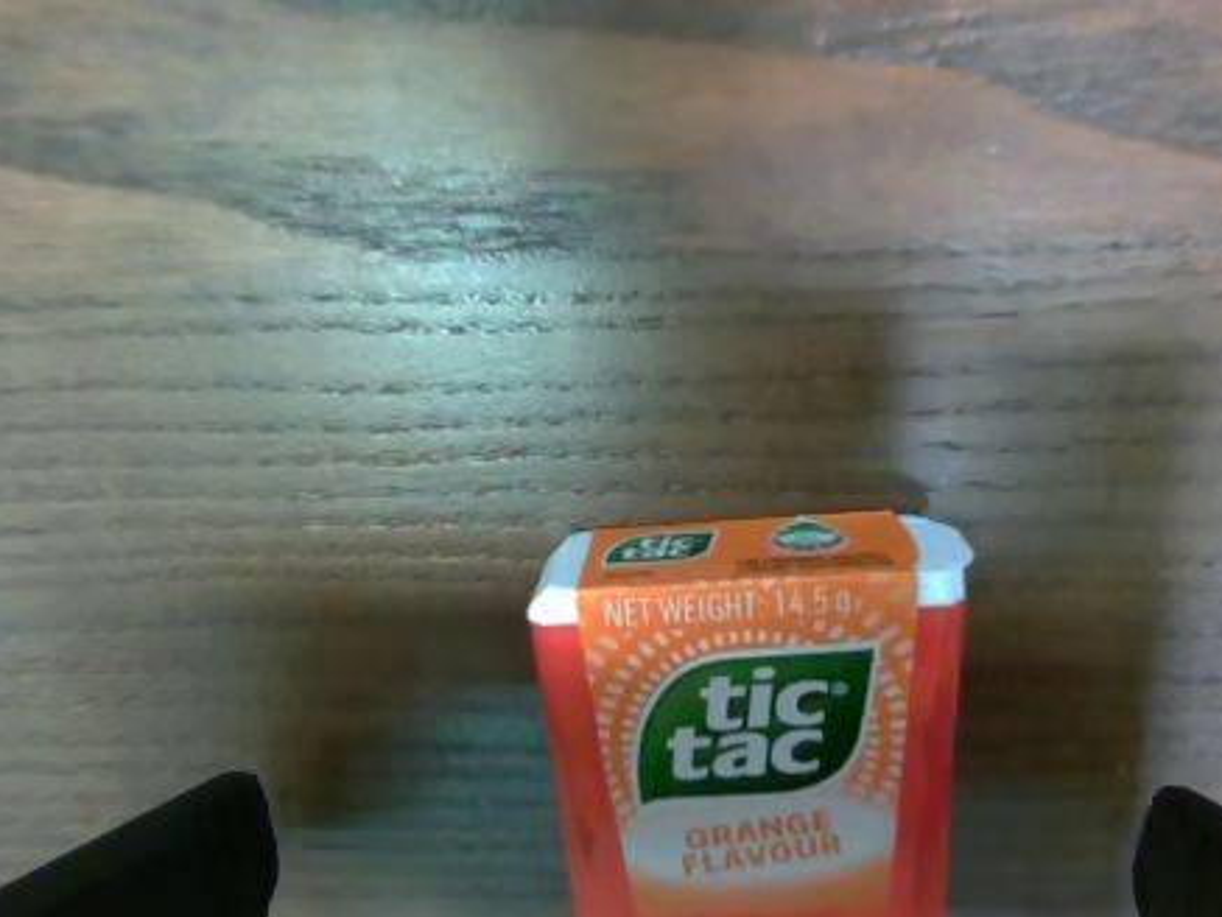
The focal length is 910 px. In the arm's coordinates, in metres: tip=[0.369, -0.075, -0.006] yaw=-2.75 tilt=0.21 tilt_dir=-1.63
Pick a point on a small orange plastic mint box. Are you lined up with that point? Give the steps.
Small orange plastic mint box: pixel (748, 756)
Going straight down, the gripper lands at: (687, 840)
Error right in the image ≈ 0.006 m
Error up in the image ≈ 0.017 m
Image right, in the arm's axes = (cos(yaw), sin(yaw)) = (cos(-2.75), sin(-2.75)) = (-0.924, -0.382)
Image up, in the arm's axes = (-sin(yaw), cos(yaw)) = (0.382, -0.924)
Move = error right * image right + error up * image up = 0.006 * (-0.924, -0.382) + 0.017 * (0.382, -0.924) = (0.001, -0.018) m
Goal = tip + move = (0.369, -0.075) + (0.001, -0.018) = (0.370, -0.093) m
Distance to move = sqrt(0.001^2 + (-0.018)^2) = 0.018 m
Lined up (within 0.02 m)? 0.018 < 0.02, so yes
